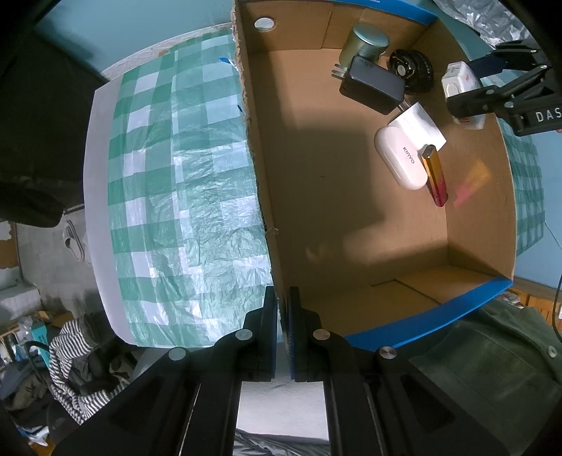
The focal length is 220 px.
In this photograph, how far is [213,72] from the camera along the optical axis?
0.629 feet

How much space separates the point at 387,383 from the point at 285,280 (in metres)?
0.162

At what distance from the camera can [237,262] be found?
0.211m

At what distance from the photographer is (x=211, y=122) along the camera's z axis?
19.9cm

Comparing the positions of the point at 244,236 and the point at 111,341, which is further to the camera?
the point at 111,341

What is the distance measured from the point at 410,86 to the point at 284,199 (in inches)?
8.42

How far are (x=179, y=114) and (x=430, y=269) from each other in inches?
13.67

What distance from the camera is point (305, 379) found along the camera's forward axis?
6.5 centimetres

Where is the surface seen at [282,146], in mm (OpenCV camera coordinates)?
(3, -89, 201)

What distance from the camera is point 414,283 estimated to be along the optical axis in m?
0.189

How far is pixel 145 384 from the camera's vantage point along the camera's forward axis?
0.048 meters

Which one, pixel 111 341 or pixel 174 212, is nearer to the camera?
pixel 174 212

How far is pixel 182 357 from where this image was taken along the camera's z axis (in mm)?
63

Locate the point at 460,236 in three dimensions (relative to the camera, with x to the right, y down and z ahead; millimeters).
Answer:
(218, 1, 190)

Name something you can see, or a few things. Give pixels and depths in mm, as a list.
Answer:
- slim gold-and-red lighter-like stick [436,179]: 180 mm
- green-and-white checked plastic cloth [183,196]: 205 mm
- white oval earbud case [400,161]: 181 mm

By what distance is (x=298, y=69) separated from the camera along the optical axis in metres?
0.194

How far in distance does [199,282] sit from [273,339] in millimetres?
153
